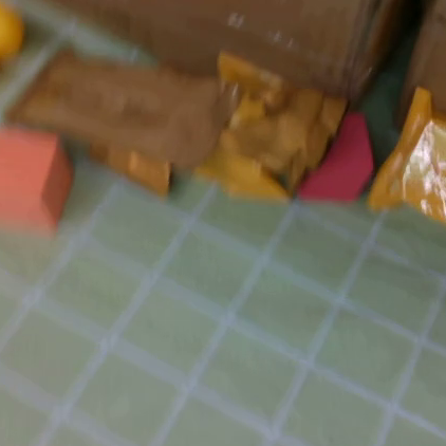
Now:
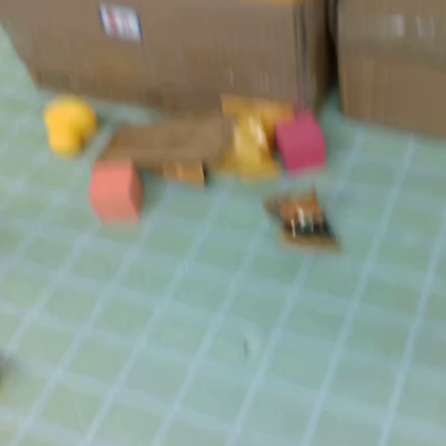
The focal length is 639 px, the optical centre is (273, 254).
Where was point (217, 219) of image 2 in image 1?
[177, 258]
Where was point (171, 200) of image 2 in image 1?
[113, 209]
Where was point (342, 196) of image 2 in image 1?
[374, 257]
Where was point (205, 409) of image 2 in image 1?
out of view
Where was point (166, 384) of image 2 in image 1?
out of view
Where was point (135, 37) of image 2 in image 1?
out of view
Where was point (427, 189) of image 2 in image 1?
out of view
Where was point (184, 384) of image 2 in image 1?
out of view
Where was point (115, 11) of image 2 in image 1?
out of view
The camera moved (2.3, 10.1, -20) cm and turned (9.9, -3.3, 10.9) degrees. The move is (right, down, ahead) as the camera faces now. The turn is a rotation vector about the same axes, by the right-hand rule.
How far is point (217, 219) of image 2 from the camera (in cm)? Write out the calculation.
Match in image 1: (177, 258)
Lens distortion: small
With the camera's turn undone = (177, 258) rotated by (-9.9, 3.3, -10.9) degrees = (226, 384)
Shift in y = 384 - 219 = 165 px
Pixels from centre = 384 - 254 = 130 px
Depth = (focal length × move down - pixels from centre × move ahead) / shift = (639 × 10.1 - 130 × (-20)) / 165 = (6453.9 - (-2600)) / 165 = 9053.9 / 165 = 54.9 cm
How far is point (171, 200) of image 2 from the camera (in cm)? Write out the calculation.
Match in image 1: (113, 209)
Lens distortion: small
With the camera's turn undone = (113, 209) rotated by (-9.9, 3.3, -10.9) degrees = (155, 346)
Shift in y = 346 - 200 = 146 px
Pixels from centre = 346 - 254 = 92 px
Depth = (focal length × move down - pixels from centre × move ahead) / shift = (639 × 10.1 - 92 × (-20)) / 146 = (6453.9 - (-1840)) / 146 = 8293.9 / 146 = 56.8 cm
